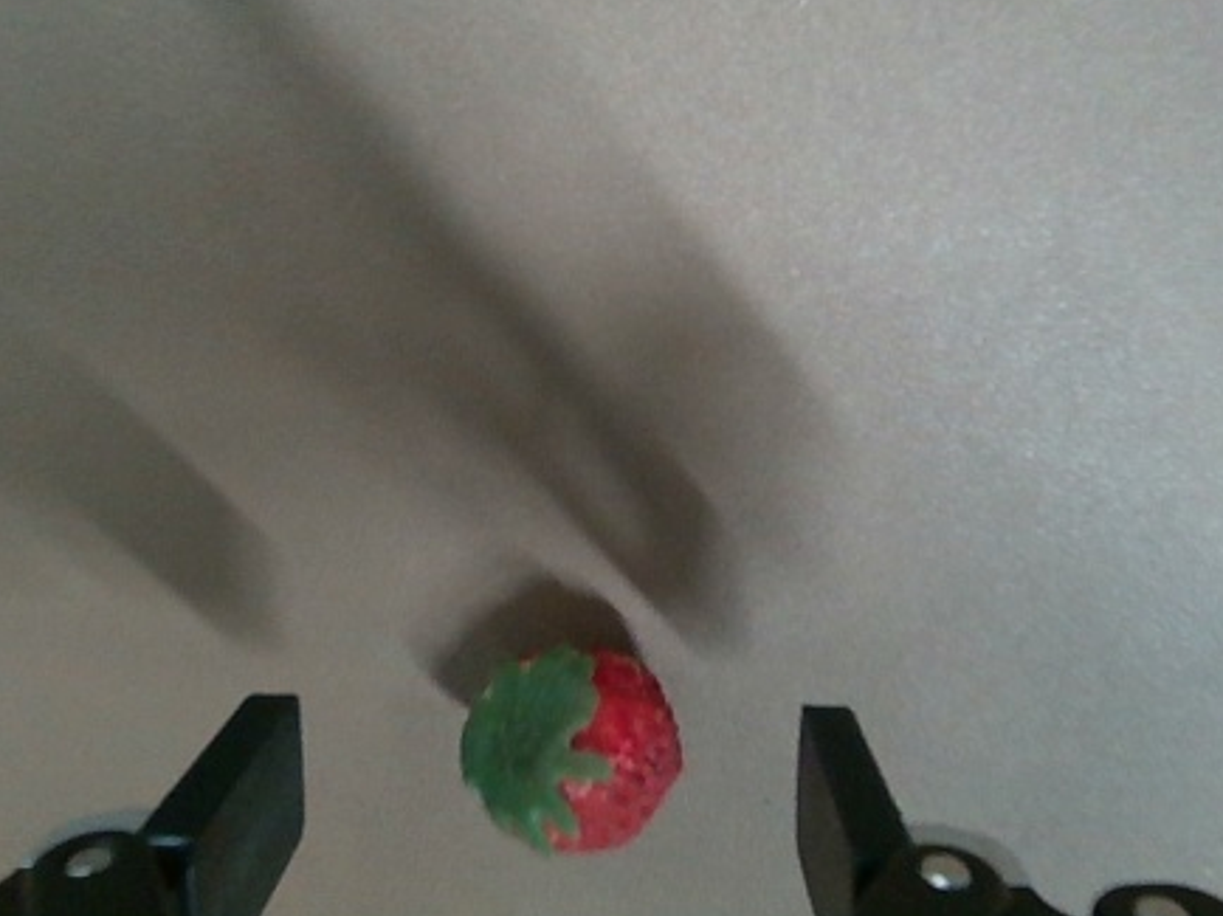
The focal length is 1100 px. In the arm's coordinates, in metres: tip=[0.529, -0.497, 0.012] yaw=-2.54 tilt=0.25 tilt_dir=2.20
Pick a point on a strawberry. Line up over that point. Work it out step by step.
Strawberry: at (573, 751)
Going straight down, the gripper lands at: (549, 785)
Offset right in the picture: about 0.004 m
Offset up in the picture: about 0.011 m
Picture right, in the arm's axes = (cos(yaw), sin(yaw)) = (cos(-2.54), sin(-2.54)) = (-0.824, -0.566)
Picture up, in the arm's axes = (-sin(yaw), cos(yaw)) = (0.566, -0.824)
Move = offset right * picture right + offset up * picture up = 0.004 * (-0.824, -0.566) + 0.011 * (0.566, -0.824) = (0.003, -0.011) m
New position = tip + move = (0.529, -0.497) + (0.003, -0.011) = (0.532, -0.508) m
Length of the move = sqrt(0.003^2 + (-0.011)^2) = 0.011 m
Lined up to begin with (within 0.02 m)? 0.011 < 0.02, so yes
